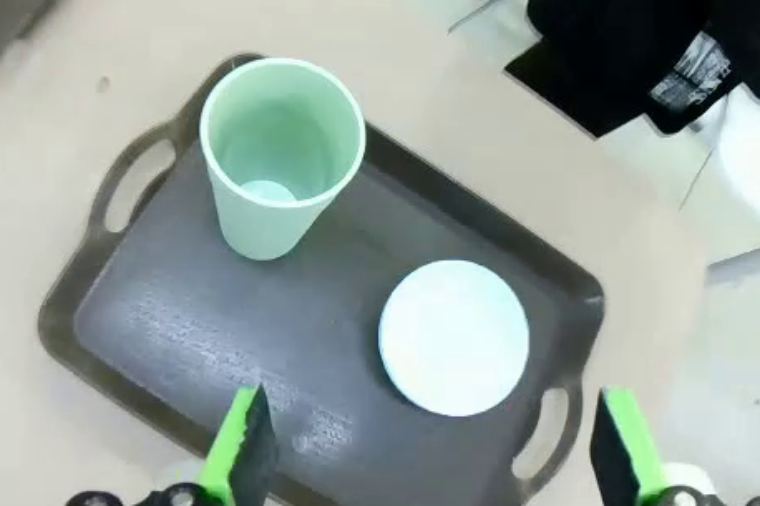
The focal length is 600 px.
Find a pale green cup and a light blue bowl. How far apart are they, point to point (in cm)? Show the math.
Pale green cup: at (282, 156), depth ≈ 41.8 cm
Light blue bowl: at (452, 337), depth ≈ 43.2 cm
Offset across the image ≈ 17.7 cm
Depth offset = 43.2 − 41.8 = 1.4 cm
Distance = √(offset across the image² + depth offset²) = √(17.7² + 1.4²) = 17.8 cm
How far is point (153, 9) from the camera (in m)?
0.471
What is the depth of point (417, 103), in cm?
53.1
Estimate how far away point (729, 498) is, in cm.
158.4
